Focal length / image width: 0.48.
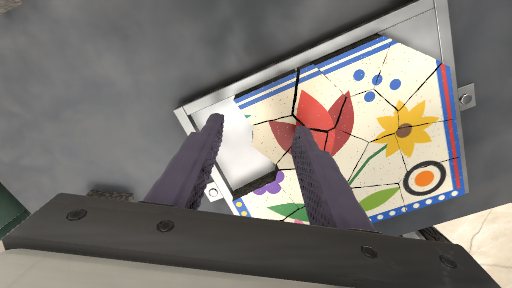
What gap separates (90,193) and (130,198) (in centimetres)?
4.3

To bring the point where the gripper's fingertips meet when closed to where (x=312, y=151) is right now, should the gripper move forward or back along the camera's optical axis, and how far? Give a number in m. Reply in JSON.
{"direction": "back", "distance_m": 0.049}

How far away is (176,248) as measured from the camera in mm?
64

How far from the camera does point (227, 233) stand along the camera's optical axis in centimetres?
7.1

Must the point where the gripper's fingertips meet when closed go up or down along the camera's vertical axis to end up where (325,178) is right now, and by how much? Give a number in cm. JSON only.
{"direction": "down", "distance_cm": 2.7}

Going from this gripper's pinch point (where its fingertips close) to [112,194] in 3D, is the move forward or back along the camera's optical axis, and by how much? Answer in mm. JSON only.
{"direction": "forward", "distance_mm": 70}

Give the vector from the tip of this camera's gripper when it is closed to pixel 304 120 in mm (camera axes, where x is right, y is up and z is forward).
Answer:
(41, 12, 13)

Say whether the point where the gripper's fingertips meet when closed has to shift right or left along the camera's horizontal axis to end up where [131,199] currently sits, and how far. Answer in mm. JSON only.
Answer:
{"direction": "left", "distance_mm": 141}

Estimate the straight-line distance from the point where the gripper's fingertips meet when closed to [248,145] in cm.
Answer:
4.9

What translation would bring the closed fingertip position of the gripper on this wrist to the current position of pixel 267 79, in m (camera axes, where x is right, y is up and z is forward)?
(0.008, 0.047, 0.011)

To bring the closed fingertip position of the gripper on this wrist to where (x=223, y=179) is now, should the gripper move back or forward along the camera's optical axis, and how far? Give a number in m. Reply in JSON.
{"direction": "forward", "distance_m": 0.053}

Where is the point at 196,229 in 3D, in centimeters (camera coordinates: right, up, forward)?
(-1.7, -2.4, 7.0)

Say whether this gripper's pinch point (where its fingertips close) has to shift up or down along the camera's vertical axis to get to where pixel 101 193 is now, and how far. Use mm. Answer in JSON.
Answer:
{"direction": "down", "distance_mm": 64}

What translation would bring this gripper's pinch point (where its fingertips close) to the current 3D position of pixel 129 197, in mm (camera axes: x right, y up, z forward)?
(-141, -68, 69)

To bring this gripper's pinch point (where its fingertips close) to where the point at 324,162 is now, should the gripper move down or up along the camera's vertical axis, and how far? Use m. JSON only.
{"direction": "down", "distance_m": 0.020}

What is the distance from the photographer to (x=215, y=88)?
0.778 feet

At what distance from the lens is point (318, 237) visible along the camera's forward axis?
0.246ft

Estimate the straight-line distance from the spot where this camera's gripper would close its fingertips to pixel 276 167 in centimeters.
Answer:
5.9
